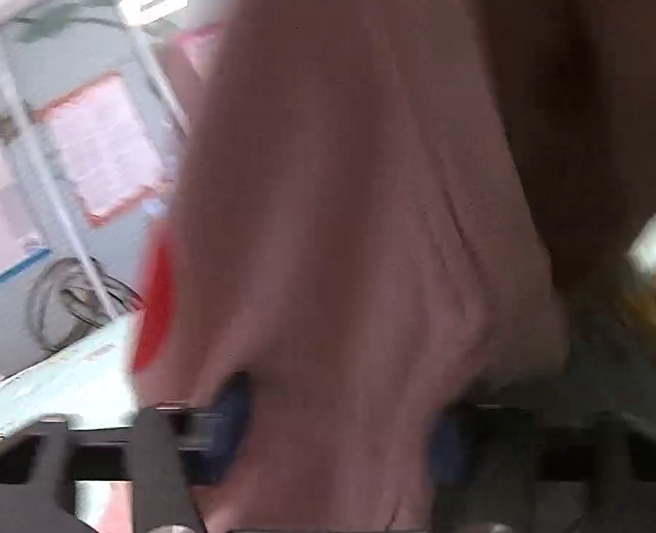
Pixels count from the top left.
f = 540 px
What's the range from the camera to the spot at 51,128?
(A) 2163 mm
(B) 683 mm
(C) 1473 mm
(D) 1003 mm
(A) 2163 mm
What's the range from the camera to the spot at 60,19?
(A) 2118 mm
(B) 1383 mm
(A) 2118 mm
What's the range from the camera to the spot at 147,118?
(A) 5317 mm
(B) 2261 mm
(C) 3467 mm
(B) 2261 mm
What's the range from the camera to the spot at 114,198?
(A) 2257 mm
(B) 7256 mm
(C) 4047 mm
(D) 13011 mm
(A) 2257 mm
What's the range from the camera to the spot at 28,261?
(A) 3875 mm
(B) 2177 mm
(B) 2177 mm
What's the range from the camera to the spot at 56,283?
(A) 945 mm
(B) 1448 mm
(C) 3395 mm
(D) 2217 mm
(D) 2217 mm
